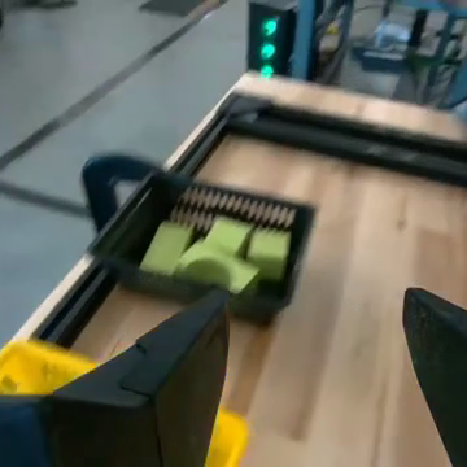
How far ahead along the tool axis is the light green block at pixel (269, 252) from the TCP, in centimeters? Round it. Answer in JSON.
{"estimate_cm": 23}

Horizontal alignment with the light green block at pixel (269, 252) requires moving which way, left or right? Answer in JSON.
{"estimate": "left"}

